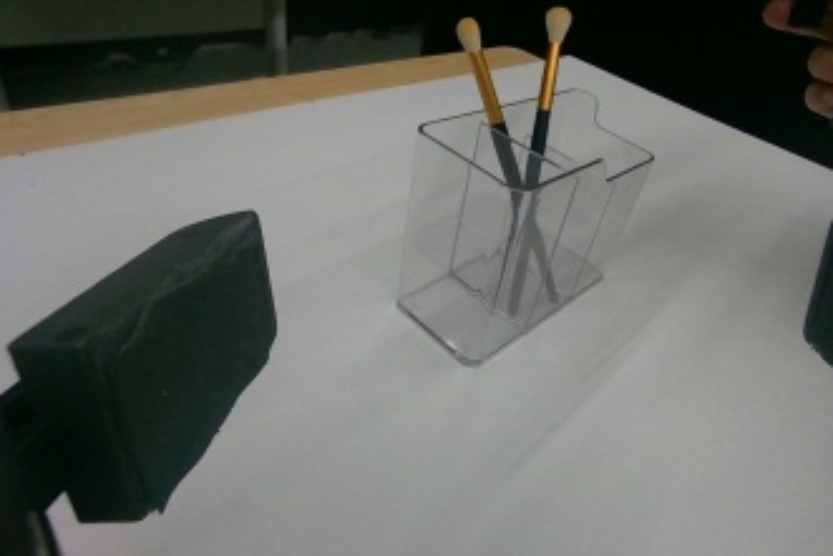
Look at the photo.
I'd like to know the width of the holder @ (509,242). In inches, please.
Roughly 6.1 in.

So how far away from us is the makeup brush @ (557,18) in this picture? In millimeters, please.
Roughly 280 mm.

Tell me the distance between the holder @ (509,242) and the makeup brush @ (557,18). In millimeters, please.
Roughly 132 mm.

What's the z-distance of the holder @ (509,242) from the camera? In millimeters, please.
Roughly 223 mm.

